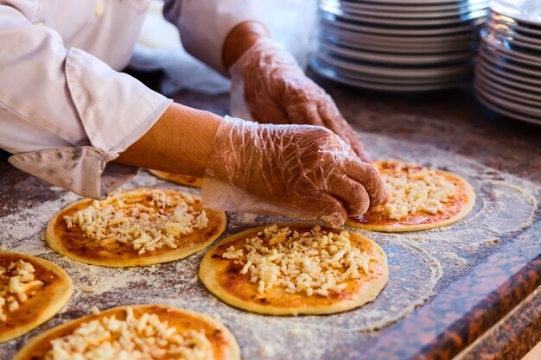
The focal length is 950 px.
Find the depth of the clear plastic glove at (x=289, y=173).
Approx. 0.975 m.
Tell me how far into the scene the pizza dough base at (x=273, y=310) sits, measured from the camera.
Approx. 0.887 m.
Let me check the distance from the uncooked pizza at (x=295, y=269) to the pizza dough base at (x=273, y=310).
Approx. 0.070 m.
